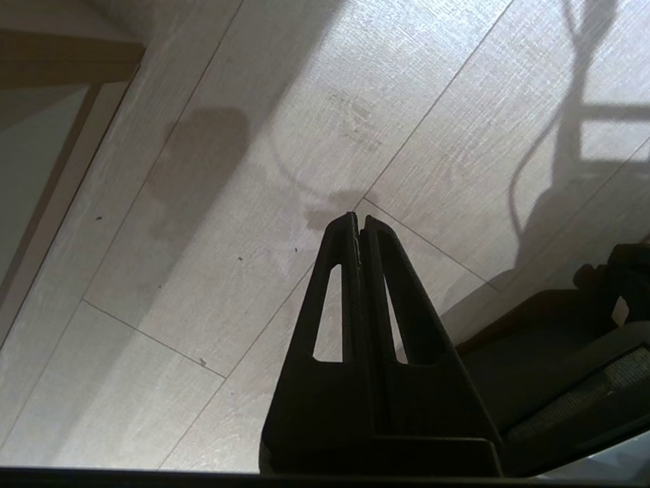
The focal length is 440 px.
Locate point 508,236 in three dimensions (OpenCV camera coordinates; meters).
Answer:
(0.199, -0.009, 0.479)

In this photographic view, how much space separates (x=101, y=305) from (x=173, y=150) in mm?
213

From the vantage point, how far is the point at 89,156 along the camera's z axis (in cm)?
42.6

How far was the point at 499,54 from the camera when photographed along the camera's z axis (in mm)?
408

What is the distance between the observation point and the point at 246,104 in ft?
1.396

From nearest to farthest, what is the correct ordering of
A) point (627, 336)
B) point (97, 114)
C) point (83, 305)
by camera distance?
1. point (627, 336)
2. point (97, 114)
3. point (83, 305)

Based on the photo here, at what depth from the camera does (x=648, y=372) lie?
0.283 meters

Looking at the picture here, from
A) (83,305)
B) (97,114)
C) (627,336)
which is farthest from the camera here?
(83,305)

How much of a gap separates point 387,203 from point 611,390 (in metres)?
0.256

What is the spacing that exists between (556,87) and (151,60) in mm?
385

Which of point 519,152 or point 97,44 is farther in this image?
point 519,152

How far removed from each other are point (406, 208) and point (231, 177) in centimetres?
18.5

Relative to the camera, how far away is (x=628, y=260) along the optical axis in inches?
17.98

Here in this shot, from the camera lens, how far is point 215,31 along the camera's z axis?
0.400 meters

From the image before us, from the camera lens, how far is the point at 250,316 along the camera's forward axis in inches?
20.36

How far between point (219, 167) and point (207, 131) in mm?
37

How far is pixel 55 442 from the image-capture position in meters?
0.599

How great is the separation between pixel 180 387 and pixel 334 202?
31.5 centimetres

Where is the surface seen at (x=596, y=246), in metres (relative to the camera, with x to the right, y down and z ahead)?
(0.298, 0.003, 0.482)

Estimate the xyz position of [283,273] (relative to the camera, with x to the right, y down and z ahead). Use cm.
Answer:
(-4.7, 3.3, 49.6)

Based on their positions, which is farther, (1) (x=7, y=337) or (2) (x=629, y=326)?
(1) (x=7, y=337)

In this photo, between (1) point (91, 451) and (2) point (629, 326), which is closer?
(2) point (629, 326)

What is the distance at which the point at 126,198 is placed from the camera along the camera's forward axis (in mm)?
463
